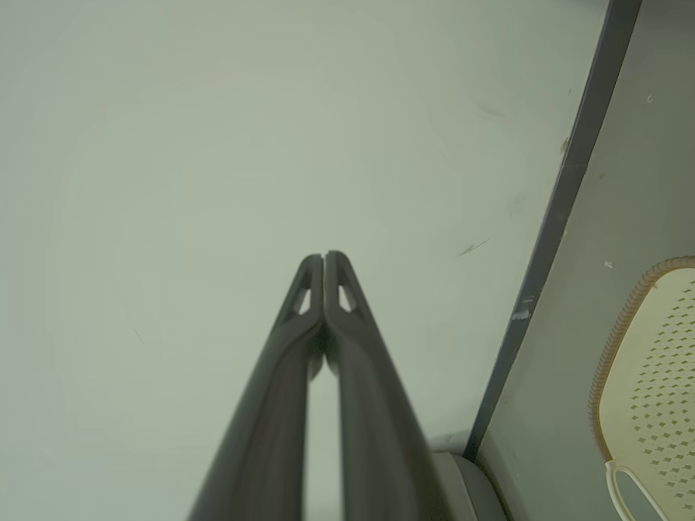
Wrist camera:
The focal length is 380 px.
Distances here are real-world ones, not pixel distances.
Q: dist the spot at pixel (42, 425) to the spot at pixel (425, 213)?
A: 868 millimeters
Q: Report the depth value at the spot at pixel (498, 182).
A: 649 millimeters
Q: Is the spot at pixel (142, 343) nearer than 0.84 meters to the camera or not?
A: yes
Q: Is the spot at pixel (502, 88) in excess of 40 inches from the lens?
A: no
